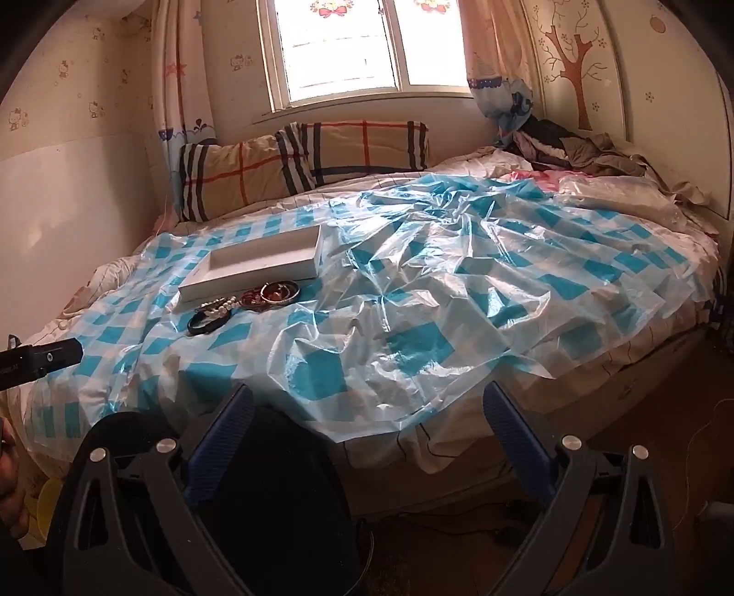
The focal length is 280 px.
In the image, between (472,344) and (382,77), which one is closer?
(472,344)

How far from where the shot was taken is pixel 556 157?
86.1 cm

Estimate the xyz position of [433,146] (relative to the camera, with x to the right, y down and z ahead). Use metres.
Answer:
(0.318, -0.789, 1.194)

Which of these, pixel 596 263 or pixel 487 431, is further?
pixel 596 263

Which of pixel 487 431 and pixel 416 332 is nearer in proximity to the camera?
pixel 487 431

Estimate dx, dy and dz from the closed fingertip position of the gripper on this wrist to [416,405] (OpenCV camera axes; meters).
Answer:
(0.039, 0.047, 0.099)

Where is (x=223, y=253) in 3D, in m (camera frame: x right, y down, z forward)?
(-0.337, -0.127, 0.588)

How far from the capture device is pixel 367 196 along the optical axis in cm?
73.0

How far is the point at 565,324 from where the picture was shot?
22.3 centimetres

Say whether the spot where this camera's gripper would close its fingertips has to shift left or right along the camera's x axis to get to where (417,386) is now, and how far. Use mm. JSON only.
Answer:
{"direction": "right", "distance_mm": 42}

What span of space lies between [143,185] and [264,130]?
727mm

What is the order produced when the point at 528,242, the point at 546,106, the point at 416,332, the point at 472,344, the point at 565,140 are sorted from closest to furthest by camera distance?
the point at 472,344, the point at 416,332, the point at 528,242, the point at 565,140, the point at 546,106

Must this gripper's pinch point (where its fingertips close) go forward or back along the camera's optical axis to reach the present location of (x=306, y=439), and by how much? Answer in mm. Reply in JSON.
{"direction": "forward", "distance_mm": 76}

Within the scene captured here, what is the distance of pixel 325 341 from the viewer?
29.2cm

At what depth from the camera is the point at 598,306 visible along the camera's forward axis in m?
0.232

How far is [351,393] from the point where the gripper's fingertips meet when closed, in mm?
119

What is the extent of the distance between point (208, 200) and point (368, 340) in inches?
45.58

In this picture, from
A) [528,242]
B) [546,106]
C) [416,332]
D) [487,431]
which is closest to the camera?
[487,431]

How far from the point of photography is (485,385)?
0.684 ft

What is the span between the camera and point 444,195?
0.629m

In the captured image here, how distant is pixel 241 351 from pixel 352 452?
152mm

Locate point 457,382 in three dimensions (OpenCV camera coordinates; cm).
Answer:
(7.3, 6.2, 22.1)

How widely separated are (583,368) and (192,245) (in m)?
0.963

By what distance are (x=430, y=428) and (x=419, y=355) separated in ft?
0.245

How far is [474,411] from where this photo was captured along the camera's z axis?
8.29 inches

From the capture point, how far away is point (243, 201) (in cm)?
107.9

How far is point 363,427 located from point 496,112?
1.509 m
